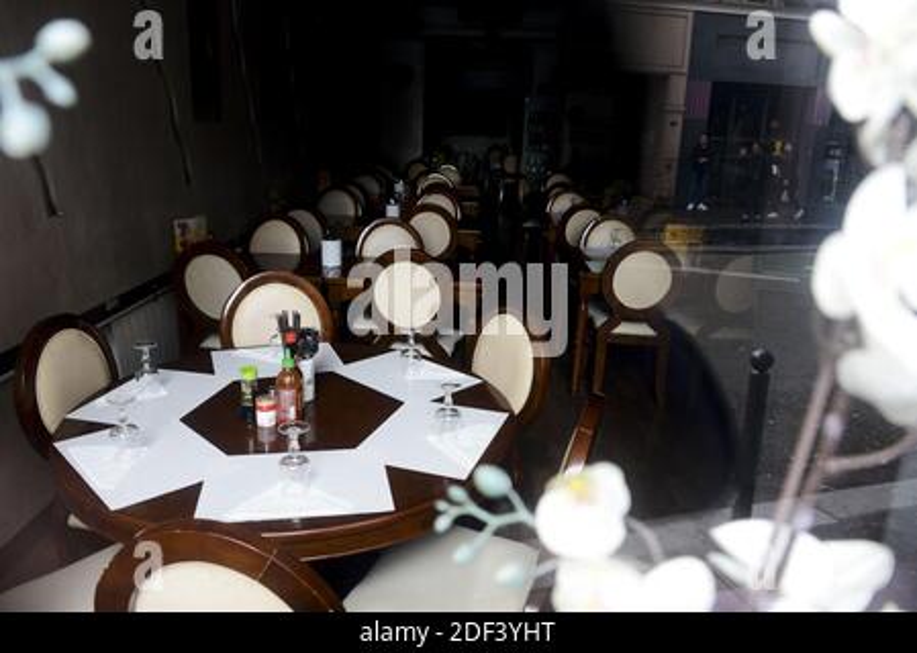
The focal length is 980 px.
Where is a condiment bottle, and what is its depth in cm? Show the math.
Pixel: (288, 394)
Edges: (288, 356), (288, 423)
Size in the image = 423 - 356 = 67 px
Physical size ≈ 17.1 cm
Distance from the camera = focal length × physical size / size in the image = 980 × 17.1 / 67 = 250.1 cm
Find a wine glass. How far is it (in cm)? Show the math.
Pixel: (295, 454)
Edges: (293, 423), (299, 486)
Size in the image = √((299 - 293)² + (486 - 423)²) = 63 px
Physical size ≈ 14.6 cm
Distance from the camera = focal length × physical size / size in the image = 980 × 14.6 / 63 = 227.1 cm
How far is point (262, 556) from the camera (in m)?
1.532
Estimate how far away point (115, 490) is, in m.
2.176
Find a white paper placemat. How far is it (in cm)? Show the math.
Pixel: (286, 498)
Edges: (201, 496), (387, 482)
Size in the image = √((387 - 201)² + (496 - 482)²) = 187 px
Physical size ≈ 41.4 cm
Distance from the camera = focal length × physical size / size in the image = 980 × 41.4 / 187 = 217.0 cm
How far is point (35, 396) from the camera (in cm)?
264.9
